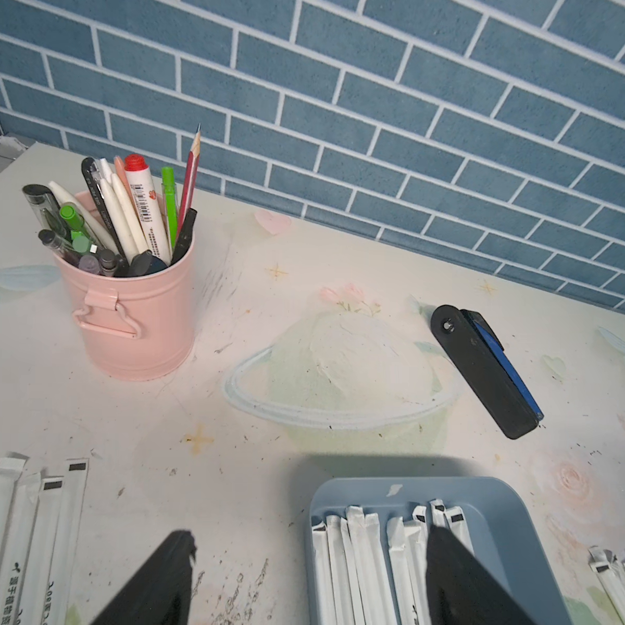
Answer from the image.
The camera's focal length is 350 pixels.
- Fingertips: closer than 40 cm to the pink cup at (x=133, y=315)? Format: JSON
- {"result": true}
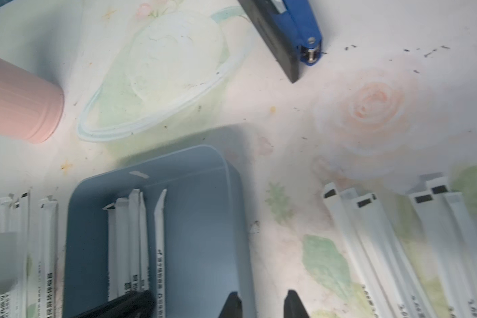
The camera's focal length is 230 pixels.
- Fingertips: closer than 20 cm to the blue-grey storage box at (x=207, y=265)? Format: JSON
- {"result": true}
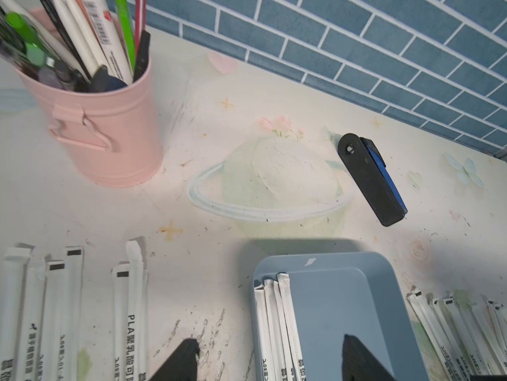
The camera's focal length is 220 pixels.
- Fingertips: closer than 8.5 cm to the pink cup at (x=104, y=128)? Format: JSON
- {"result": false}
